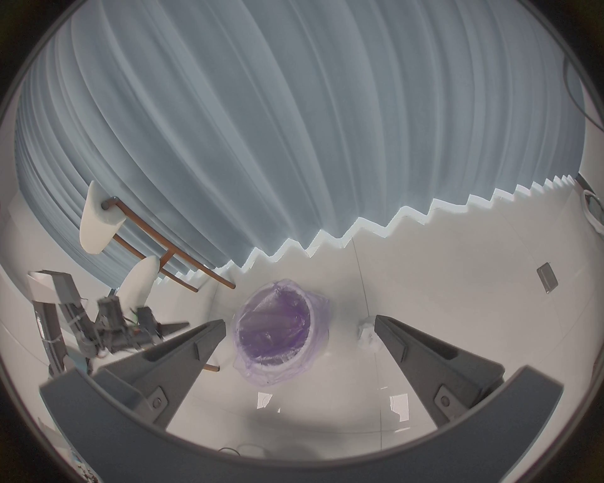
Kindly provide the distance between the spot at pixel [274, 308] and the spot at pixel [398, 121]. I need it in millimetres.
694 mm

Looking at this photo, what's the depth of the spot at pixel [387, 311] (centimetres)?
49.1 cm

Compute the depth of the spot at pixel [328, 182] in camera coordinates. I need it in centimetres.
52.8 cm

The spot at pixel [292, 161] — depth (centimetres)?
54.7 cm

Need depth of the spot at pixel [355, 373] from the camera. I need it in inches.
15.9 in

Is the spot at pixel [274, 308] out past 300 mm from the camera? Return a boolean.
true

